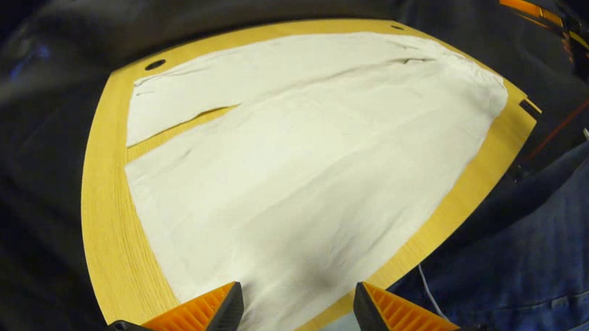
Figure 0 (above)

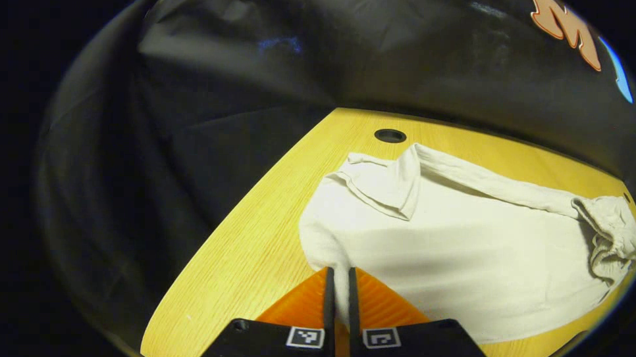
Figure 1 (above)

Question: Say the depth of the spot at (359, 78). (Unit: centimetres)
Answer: Approx. 38.5 cm

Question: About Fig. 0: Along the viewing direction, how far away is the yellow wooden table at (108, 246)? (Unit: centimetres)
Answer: Approx. 16.1 cm

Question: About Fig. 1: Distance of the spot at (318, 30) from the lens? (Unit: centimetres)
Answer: Approx. 31.8 cm

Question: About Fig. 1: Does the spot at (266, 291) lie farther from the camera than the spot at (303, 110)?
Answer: No

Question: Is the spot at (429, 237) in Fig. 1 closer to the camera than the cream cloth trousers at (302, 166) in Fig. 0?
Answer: Yes

